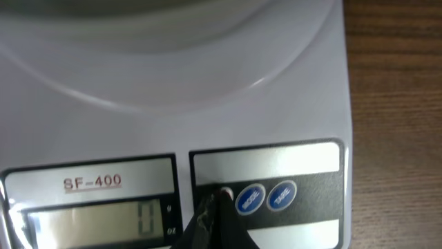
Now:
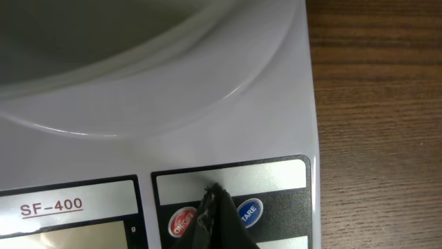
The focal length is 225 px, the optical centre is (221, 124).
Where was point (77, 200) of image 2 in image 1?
[117, 176]
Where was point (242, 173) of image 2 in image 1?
[276, 154]
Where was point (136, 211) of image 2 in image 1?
[172, 191]
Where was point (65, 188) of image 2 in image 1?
[106, 164]
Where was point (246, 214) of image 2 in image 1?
[280, 196]
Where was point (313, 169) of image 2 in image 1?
[346, 153]
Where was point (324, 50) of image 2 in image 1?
[355, 39]
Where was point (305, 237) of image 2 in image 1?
[336, 221]
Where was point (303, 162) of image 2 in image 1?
[337, 145]
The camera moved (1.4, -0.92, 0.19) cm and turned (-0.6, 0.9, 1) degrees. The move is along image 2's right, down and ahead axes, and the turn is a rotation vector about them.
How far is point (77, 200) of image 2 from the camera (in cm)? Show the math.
Same point in image 1: (117, 176)
Lens distortion: small
Without the rotation = (117, 176) rotated by (0.6, -0.9, -1) degrees = (114, 176)
Disparity in x = 114 - 77 = 37 px
Pixels from centre = 114 - 221 = -107 px
Depth = (focal length * move right - pixels from centre * move ahead) / disparity = (225 * 1.4 - (-107) * 0.19) / 37 = (315 - (-20.33)) / 37 = 335.33 / 37 = 9.1 cm
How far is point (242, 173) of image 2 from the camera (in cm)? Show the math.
Same point in image 1: (276, 154)
Lens distortion: small
Without the rotation = (276, 154) rotated by (0.6, -0.9, -1) degrees = (273, 151)
Disparity in x = 273 - 242 = 31 px
Pixels from centre = 273 - 221 = 52 px
Depth = (focal length * move right - pixels from centre * move ahead) / disparity = (225 * 1.4 - 52 * 0.19) / 31 = (315 - 9.88) / 31 = 305.12 / 31 = 9.8 cm
